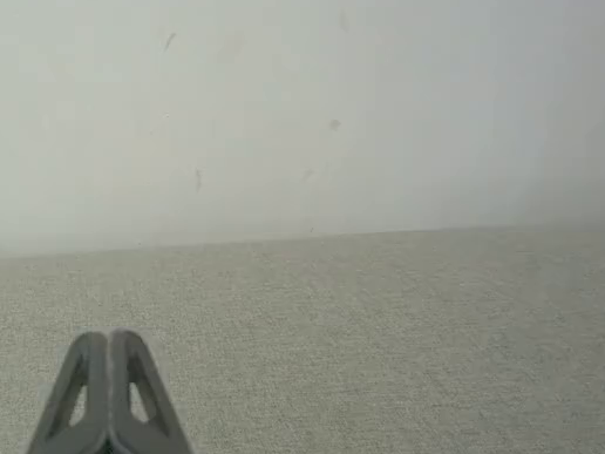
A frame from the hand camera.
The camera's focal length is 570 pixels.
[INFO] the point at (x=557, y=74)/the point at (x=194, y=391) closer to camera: point at (x=194, y=391)
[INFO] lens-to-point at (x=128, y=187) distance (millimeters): 549
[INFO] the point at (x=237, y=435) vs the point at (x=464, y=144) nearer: point at (x=237, y=435)
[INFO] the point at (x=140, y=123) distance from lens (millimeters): 525
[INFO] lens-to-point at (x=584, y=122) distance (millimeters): 663
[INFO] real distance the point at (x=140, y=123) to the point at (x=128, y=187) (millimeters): 63
